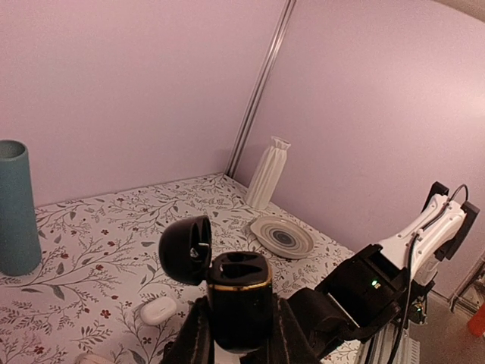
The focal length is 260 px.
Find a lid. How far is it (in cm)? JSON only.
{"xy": [186, 249], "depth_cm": 8.1}
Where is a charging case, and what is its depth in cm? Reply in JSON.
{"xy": [239, 292], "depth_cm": 7.0}
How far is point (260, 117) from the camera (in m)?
0.996
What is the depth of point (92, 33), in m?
0.412
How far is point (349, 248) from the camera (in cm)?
84.7
